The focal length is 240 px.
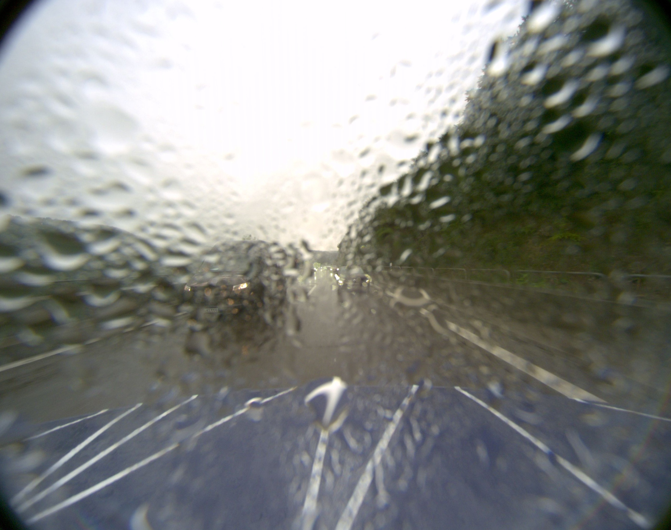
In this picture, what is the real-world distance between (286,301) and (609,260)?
2018 cm

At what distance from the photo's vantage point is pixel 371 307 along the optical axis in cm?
870

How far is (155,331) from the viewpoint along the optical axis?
643 centimetres

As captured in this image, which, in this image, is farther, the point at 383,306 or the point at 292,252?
the point at 292,252

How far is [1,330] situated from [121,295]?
271 cm

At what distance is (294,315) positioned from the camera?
7.99 meters

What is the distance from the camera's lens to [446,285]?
339 inches

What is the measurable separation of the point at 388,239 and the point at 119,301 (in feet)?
124

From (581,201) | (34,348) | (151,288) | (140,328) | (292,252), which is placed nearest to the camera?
(34,348)

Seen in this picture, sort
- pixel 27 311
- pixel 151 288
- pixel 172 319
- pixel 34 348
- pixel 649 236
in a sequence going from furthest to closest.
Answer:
pixel 649 236, pixel 151 288, pixel 172 319, pixel 27 311, pixel 34 348

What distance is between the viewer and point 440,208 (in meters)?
34.1

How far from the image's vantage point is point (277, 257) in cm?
1045

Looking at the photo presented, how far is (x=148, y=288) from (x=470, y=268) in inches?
1072

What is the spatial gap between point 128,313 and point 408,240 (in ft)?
117

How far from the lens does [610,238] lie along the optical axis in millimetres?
16300

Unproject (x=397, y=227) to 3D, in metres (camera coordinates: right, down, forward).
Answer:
(11.20, -7.47, 43.68)

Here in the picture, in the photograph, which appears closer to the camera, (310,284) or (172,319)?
(172,319)

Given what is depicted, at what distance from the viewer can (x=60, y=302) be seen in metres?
6.03

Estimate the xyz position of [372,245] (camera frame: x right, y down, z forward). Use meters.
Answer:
(6.63, -4.19, 44.27)

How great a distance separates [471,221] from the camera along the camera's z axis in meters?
28.9

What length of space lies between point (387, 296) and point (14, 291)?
36.9 feet

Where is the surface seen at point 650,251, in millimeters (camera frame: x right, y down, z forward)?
(18282, -935, 13752)
